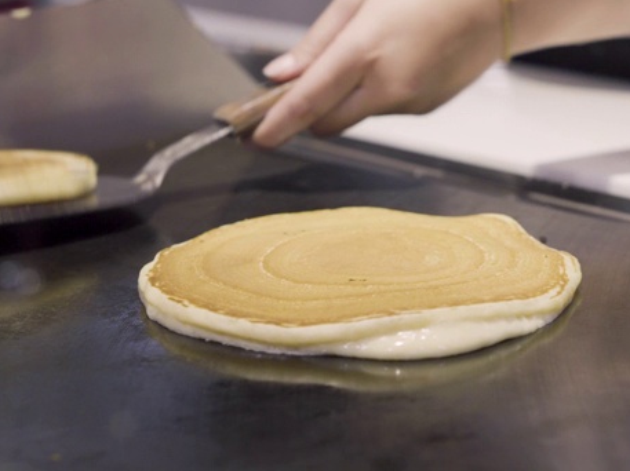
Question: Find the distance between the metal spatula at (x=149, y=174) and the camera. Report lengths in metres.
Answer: 0.813 m.

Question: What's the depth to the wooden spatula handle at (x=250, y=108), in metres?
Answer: 0.824 m.

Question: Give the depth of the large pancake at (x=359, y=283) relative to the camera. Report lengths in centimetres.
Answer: 68.5 cm.

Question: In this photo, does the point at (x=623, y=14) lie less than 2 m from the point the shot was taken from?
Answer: Yes.

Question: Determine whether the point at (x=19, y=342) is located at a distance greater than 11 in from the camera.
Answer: Yes.

